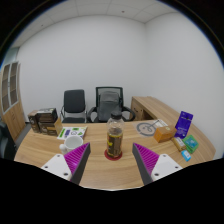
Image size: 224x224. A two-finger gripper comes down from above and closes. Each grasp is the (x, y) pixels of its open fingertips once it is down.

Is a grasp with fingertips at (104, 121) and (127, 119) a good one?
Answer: Yes

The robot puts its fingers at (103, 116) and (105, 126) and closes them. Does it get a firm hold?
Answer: No

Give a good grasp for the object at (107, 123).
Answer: [[105, 120], [127, 119]]

